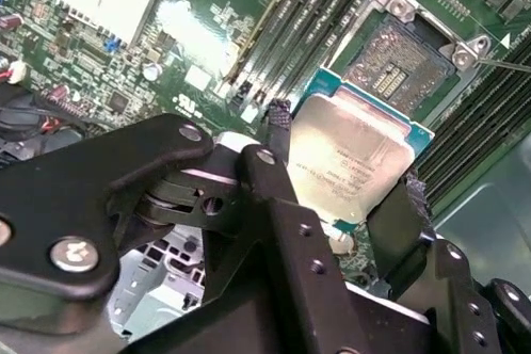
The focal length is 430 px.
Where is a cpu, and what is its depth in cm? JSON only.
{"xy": [361, 141], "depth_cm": 14.0}
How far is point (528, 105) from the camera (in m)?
0.249
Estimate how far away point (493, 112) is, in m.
0.254
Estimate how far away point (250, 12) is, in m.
0.238
